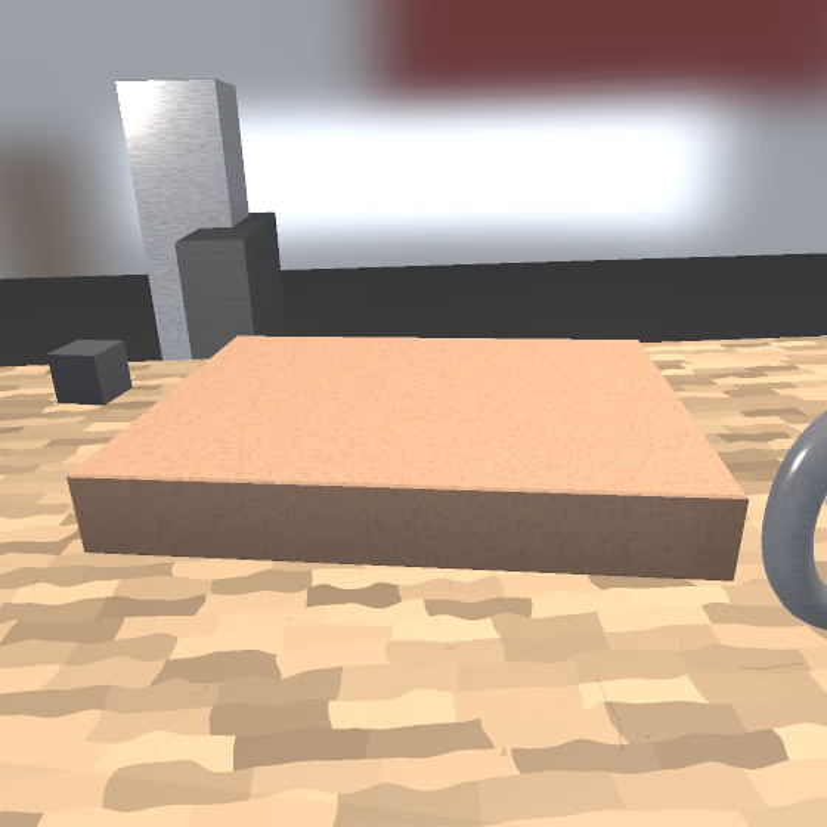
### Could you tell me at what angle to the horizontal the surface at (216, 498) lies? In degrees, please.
90

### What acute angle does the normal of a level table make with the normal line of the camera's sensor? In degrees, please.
68

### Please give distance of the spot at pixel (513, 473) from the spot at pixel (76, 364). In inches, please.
9.3

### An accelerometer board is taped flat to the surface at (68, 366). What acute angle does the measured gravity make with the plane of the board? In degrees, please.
0

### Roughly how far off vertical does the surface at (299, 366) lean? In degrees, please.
90

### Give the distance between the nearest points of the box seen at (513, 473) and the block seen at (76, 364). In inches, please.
2.3

